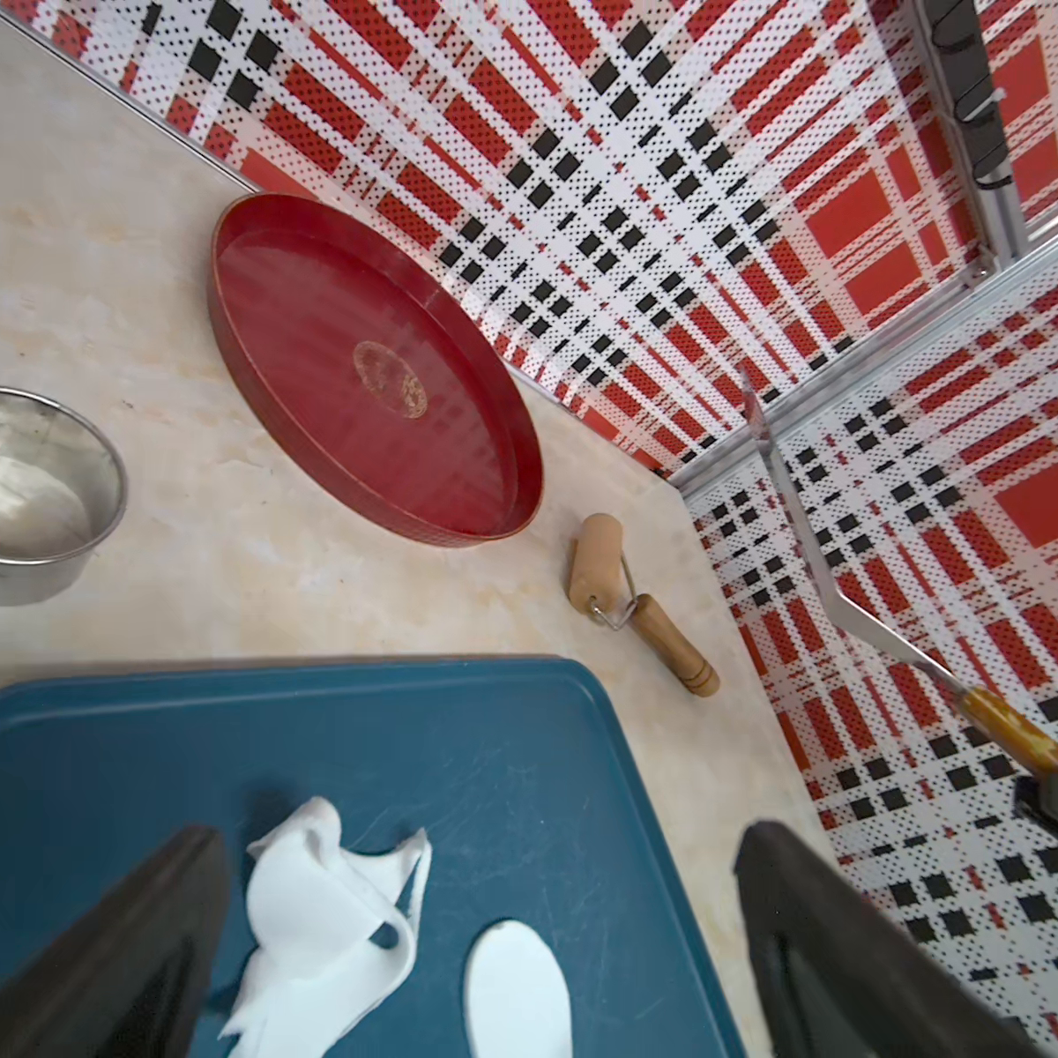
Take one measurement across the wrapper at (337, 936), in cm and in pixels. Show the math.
Real size ≈ 6.6 cm
Opposite edges: (251, 924), (416, 948)
Apparent size = sqrt((416 - 251)^2 + (948 - 924)^2) = 167 px
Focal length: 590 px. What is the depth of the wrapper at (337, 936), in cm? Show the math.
Distance from the camera = focal length * real size / apparent size = 590 * 6.6 / 167 = 23.3 cm
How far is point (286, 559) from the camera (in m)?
0.313
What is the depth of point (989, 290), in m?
0.694
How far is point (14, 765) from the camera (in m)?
0.189
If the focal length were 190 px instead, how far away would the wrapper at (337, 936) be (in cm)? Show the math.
Distance from the camera = focal length * real size / apparent size = 190 * 6.6 / 167 = 7.5 cm
